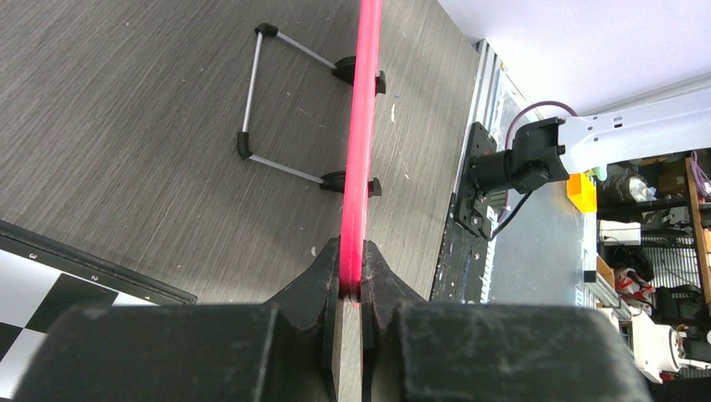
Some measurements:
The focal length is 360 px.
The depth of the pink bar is 10.1 cm.
